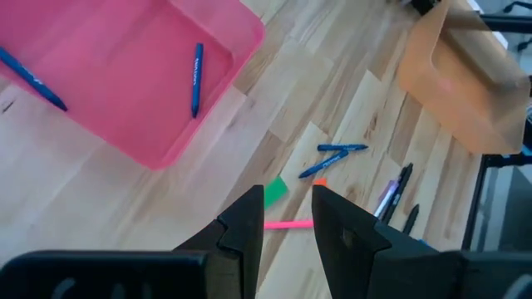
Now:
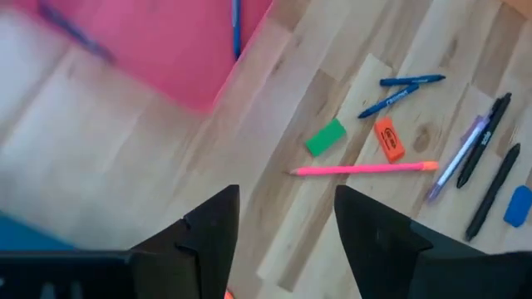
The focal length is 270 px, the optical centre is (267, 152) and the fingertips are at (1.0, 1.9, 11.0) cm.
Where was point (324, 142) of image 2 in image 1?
[268, 198]
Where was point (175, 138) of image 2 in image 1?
[122, 188]
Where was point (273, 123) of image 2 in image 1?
[224, 177]
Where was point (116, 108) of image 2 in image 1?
[57, 153]
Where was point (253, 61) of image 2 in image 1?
[210, 118]
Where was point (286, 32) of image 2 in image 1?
[241, 94]
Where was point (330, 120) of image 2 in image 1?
[275, 178]
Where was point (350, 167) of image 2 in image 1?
[290, 222]
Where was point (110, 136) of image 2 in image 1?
[45, 182]
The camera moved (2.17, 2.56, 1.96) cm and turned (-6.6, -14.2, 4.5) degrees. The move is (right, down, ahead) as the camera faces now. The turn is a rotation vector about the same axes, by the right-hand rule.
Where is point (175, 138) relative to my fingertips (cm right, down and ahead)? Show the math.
In image 1: (122, 188)
Lens distortion: small
Corrected for the turn = (122, 188) rotated by (6.6, 14.2, -4.5) degrees = (202, 162)
Parallax in x = 202 − 175 = 27 px
Pixels from centre = 202 − 267 = -65 px
Depth = (focal length × move right − pixels from centre × move ahead) ÷ parallax = (270 × 2.17 − (-65) × 1.96) ÷ 27 = (585.9 − (-127.4)) ÷ 27 = 713.3 ÷ 27 = 26.4 cm
Right of the camera = (x − centre x) × depth ÷ focal length = (175 − 267) × 26.4 ÷ 270 = -9.0 cm
Down from the camera = (y − centre y) × depth ÷ focal length = (138 − 152) × 26.4 ÷ 270 = -1.4 cm
Offset = (right, down, depth) − fingertips = (-9.0, -1.4, 26.4) − (1.0, 1.9, 11.0) = (-10.0, -3.3, 15.4) cm
Between the fingers? no
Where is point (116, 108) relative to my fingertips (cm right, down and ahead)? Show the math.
In image 1: (57, 153)
Lens distortion: small
Corrected for the turn = (57, 153) rotated by (6.6, 14.2, -4.5) degrees = (148, 136)
Parallax in x = 148 − 116 = 32 px
Pixels from centre = 148 − 267 = -119 px
Depth = (focal length × move right − pixels from centre × move ahead) ÷ parallax = (270 × 2.17 − (-119) × 1.96) ÷ 32 = (585.9 − (-233.24)) ÷ 32 = 819.14 ÷ 32 = 25.6 cm
Right of the camera = (x − centre x) × depth ÷ focal length = (116 − 267) × 25.6 ÷ 270 = -14.3 cm
Down from the camera = (y − centre y) × depth ÷ focal length = (108 − 152) × 25.6 ÷ 270 = -4.2 cm
Offset = (right, down, depth) − fingertips = (-14.3, -4.2, 25.6) − (1.0, 1.9, 11.0) = (-15.3, -6.1, 14.6) cm
Between the fingers? no
